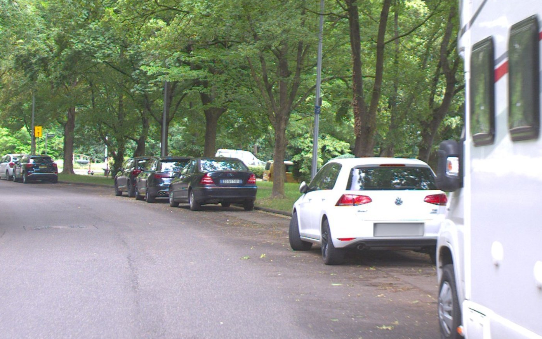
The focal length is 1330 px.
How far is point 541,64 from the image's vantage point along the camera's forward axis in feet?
23.8

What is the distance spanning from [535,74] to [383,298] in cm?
727

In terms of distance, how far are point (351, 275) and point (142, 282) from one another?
273 centimetres

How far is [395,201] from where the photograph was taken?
1761 cm

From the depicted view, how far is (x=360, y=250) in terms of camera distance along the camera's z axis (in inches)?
716

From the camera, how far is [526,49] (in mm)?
7164

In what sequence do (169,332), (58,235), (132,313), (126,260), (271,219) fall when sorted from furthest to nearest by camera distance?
(271,219) → (58,235) → (126,260) → (132,313) → (169,332)

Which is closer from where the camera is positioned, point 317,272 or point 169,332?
point 169,332

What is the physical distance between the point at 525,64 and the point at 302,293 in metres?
7.53

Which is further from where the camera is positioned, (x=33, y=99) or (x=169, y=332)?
(x=33, y=99)

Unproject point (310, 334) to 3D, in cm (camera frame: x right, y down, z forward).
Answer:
(33, 138, 1118)

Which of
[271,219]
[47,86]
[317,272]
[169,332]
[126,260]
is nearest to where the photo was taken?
[169,332]

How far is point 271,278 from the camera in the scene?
16.2 metres

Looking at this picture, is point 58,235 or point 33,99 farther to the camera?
point 33,99

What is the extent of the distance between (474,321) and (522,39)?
2040 mm

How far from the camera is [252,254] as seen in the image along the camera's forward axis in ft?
65.3

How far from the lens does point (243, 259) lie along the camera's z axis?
752 inches

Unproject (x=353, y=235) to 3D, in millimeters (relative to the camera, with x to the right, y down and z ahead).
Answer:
(1092, 870, 17658)

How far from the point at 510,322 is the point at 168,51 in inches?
1318

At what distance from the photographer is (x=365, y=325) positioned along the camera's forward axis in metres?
11.8

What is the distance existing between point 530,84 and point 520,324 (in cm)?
135

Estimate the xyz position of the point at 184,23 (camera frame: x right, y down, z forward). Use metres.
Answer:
(-2.67, -4.46, 40.83)

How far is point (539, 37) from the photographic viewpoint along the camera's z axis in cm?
682
